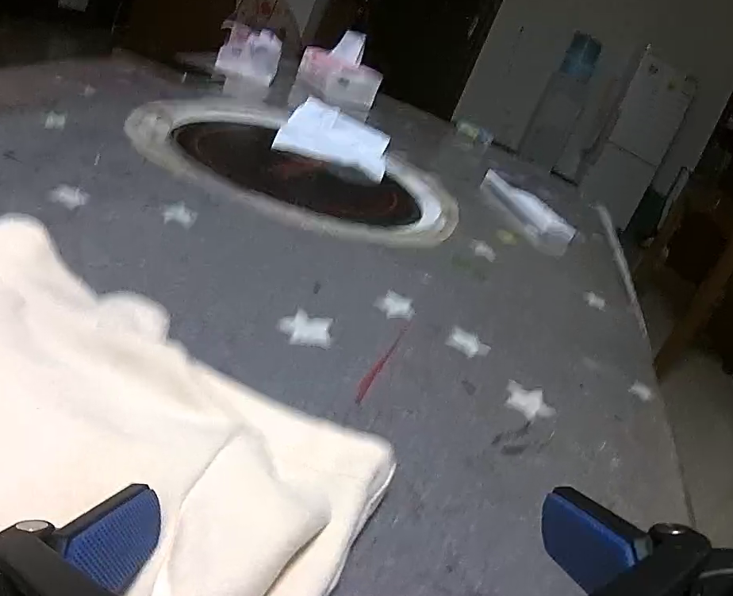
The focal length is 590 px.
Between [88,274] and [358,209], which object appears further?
[358,209]

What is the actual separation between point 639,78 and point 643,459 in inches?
171.91

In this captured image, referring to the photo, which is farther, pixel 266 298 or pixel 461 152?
pixel 461 152

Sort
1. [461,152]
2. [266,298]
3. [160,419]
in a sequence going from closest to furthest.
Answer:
[160,419]
[266,298]
[461,152]

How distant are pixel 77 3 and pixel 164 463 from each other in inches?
203.16

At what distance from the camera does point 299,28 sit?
3.92 metres

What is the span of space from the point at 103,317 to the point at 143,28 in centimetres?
394.2

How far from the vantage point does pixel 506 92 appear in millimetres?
4539

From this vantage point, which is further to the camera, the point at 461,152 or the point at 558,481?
the point at 461,152

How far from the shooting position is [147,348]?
0.639 ft

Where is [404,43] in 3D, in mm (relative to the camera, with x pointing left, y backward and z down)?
(-318, -4577, -2121)

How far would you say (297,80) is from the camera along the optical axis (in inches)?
34.72

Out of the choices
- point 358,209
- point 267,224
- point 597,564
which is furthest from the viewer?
point 358,209

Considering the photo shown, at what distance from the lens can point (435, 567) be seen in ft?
0.61

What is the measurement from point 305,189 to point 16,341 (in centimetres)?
31.9

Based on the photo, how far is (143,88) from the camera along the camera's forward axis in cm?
57.1

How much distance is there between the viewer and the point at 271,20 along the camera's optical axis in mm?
3879

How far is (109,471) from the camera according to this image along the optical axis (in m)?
0.15

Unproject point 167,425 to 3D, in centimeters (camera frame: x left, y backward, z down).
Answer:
(6.1, -17.2, 3.9)

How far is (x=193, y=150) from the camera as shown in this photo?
0.46 metres

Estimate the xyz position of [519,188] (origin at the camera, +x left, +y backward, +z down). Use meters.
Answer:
(-0.189, -0.708, -0.138)

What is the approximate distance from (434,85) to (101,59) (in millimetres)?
4387

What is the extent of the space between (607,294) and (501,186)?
0.22 meters
